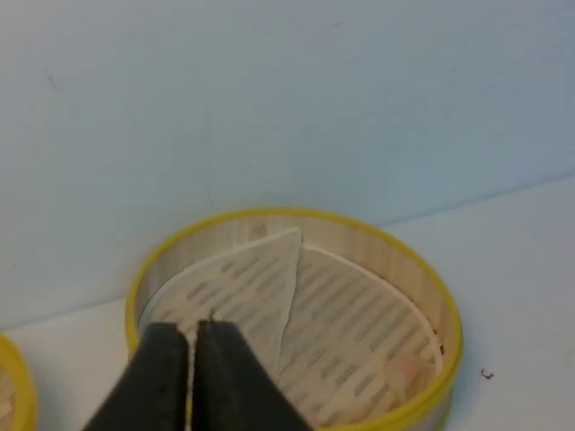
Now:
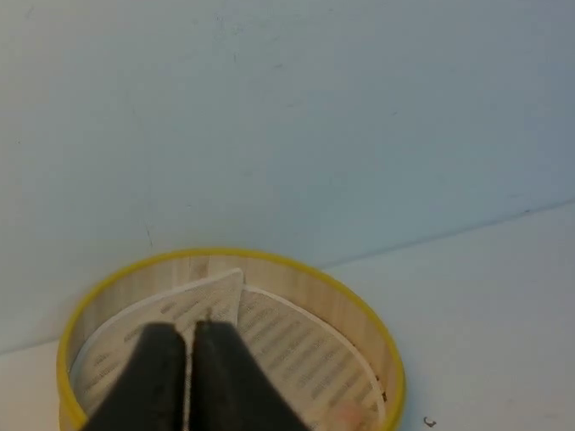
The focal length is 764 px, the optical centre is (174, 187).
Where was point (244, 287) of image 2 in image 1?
[302, 245]
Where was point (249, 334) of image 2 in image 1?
[307, 292]
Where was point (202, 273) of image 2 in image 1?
[261, 233]
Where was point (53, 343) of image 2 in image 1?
[120, 300]
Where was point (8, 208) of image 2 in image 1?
[74, 173]
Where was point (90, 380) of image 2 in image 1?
hidden
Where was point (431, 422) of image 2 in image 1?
[488, 375]
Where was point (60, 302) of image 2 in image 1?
[125, 262]
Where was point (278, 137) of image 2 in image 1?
[334, 98]
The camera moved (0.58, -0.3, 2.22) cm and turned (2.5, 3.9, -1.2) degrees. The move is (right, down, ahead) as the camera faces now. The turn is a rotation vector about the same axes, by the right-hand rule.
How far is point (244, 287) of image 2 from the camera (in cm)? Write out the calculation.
In image 1: (302, 245)
Lens distortion: small
Without the rotation = (302, 245) rotated by (-2.5, -3.9, 1.2) degrees = (248, 280)
Shift in y = 280 − 287 = -7 px, too small to triangulate
Depth by eye ≈ 69.0 cm
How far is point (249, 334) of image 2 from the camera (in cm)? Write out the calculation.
In image 1: (307, 292)
Lens distortion: small
Without the rotation = (307, 292) rotated by (-2.5, -3.9, 1.2) degrees = (252, 327)
Shift in y = 327 − 334 = -7 px, too small to triangulate
Depth by eye ≈ 64.8 cm
